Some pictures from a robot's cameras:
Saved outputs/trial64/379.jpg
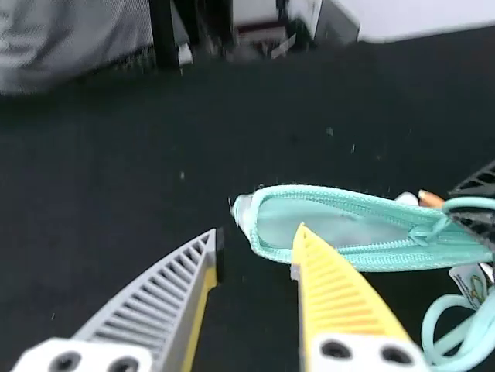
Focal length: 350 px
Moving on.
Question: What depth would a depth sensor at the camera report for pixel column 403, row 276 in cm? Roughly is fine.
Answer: around 32cm

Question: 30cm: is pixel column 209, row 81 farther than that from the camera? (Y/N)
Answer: Y

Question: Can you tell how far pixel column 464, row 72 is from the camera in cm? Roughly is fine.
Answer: around 50cm

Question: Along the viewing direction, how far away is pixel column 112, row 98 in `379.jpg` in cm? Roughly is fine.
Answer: around 47cm

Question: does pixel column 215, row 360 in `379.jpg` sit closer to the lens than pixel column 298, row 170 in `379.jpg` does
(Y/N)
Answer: Y

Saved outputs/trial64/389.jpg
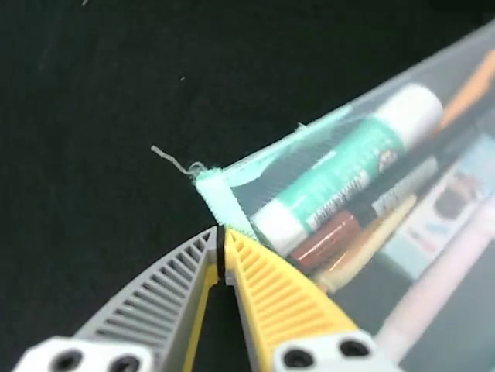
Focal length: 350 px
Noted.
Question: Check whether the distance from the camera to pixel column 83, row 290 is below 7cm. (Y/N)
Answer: N

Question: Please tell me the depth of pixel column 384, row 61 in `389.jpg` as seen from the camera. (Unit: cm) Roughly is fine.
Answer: around 16cm

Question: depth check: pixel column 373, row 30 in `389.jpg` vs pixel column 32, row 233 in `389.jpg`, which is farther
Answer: pixel column 373, row 30 in `389.jpg`

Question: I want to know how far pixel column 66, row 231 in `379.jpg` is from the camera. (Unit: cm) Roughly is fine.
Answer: around 35cm

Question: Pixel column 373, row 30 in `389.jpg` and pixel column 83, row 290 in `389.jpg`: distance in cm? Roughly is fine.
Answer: around 17cm

